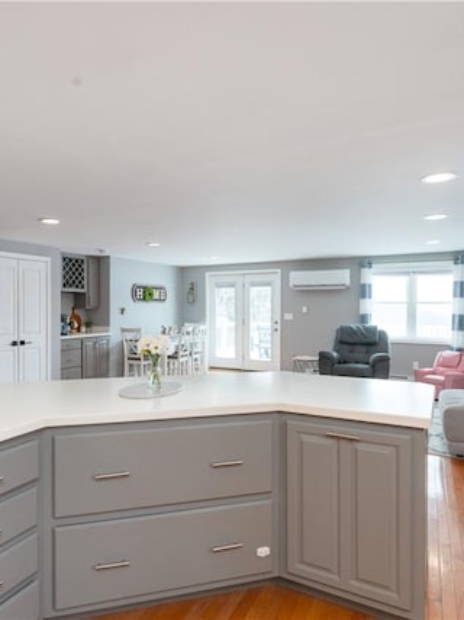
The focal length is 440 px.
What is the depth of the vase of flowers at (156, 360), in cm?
225.8
